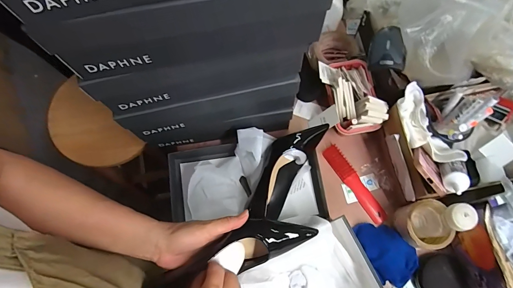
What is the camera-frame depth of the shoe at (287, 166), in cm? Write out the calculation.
Edge pixels: (287, 134), (287, 217)
Real size parallel to the image plane: about 16.9 cm
Size in the image = 217 - 134 = 83 px
Focal length: about 300 px
Depth = focal length * real size / size in the image = 300 * 16.9 / 83 = 61.1 cm
